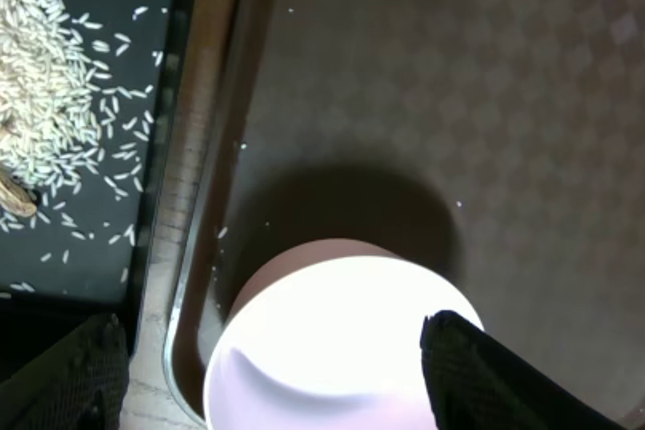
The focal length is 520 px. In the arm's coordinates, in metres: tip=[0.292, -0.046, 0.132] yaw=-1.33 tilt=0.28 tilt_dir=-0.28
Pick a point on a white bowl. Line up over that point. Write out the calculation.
White bowl: at (315, 373)
Spot straight below the gripper: (225, 166)
Gap right in the image ≈ 0.044 m
Gap up in the image ≈ -0.108 m
Image right, in the arm's axes = (cos(yaw), sin(yaw)) = (cos(-1.33), sin(-1.33)) = (0.238, -0.971)
Image up, in the arm's axes = (-sin(yaw), cos(yaw)) = (0.971, 0.238)
Move = gap right × image right + gap up × image up = 0.044 × (0.238, -0.971) + (-0.108) × (0.971, 0.238) = (-0.094, -0.068) m
Target = tip + move = (0.292, -0.046) + (-0.094, -0.068) = (0.198, -0.114) m
Distance to move = √((-0.094)² + (-0.068)²) = 0.116 m
Lined up before moving (within 0.02 m)? 0.116 ≥ 0.02, so no
